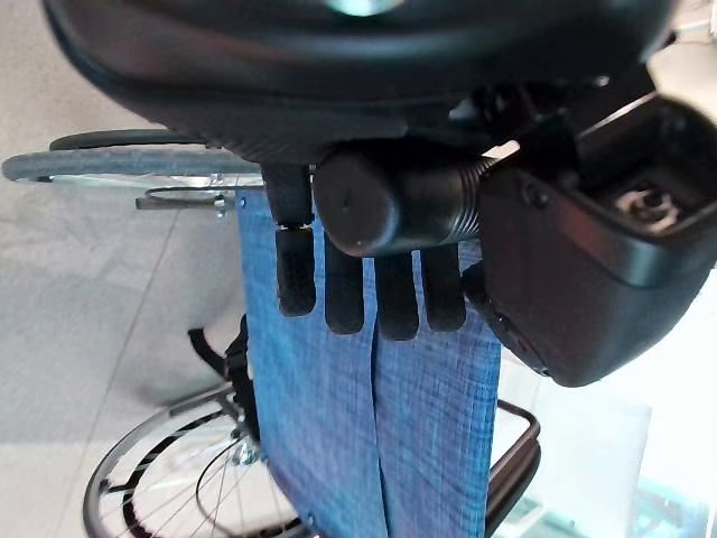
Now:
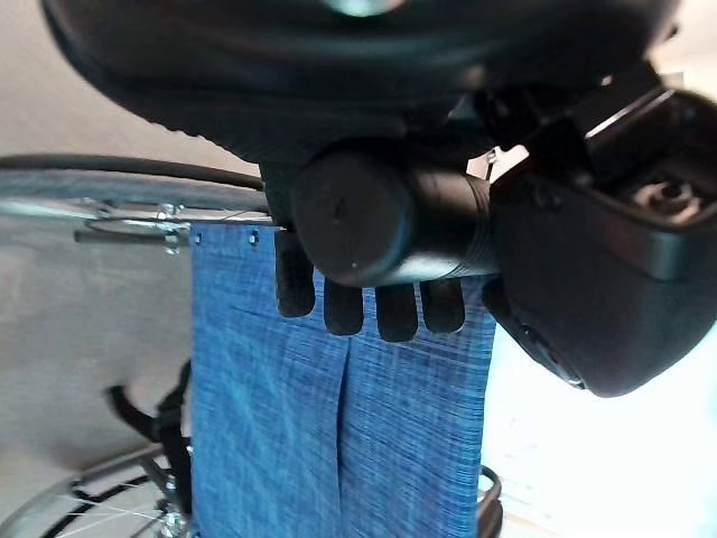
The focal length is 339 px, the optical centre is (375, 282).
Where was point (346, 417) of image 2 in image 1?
[378, 360]
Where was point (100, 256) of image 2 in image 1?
[163, 221]
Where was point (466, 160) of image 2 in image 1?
on the gripper
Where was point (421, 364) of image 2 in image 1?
hidden
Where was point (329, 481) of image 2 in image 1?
[365, 415]
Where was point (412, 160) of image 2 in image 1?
on the gripper
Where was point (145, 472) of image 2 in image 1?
[221, 407]
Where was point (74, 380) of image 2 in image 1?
[153, 330]
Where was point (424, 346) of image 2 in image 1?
hidden
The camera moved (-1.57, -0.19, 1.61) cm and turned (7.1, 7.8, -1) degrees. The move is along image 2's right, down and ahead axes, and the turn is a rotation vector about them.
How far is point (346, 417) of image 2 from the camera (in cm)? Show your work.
Match in image 1: (378, 360)
Lens distortion: small
Without the rotation = (378, 360) rotated by (-7.1, -7.8, 1) degrees = (329, 406)
Disparity in x = 329 - 346 = -17 px
Pixels from centre = 329 - 375 = -46 px
Depth = (focal length * move right - pixels from centre * move ahead) / disparity = (339 * (-1.57) - (-46) * 1.61) / (-17) = (-532.23 - (-74.06)) / (-17) = -458.17 / (-17) = 27.0 cm
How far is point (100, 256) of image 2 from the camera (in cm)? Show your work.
Match in image 1: (163, 221)
Lens distortion: small
Without the rotation = (163, 221) rotated by (-7.1, -7.8, 1) degrees = (98, 255)
Disparity in x = 98 - 100 = -2 px, too small to triangulate
Depth: about 55.7 cm
